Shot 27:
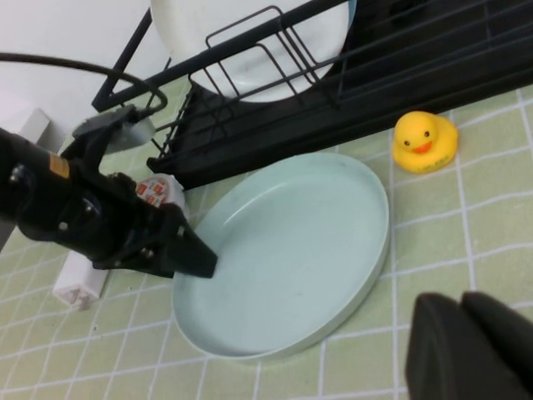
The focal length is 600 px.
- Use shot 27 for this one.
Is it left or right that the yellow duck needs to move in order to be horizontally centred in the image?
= left
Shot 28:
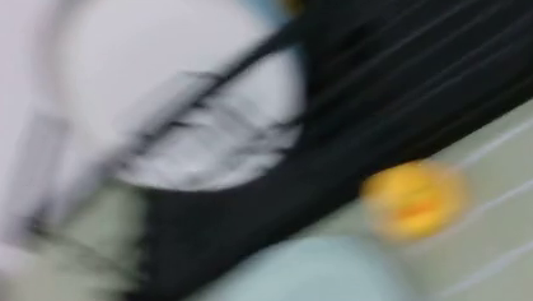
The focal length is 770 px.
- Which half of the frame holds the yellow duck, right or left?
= right
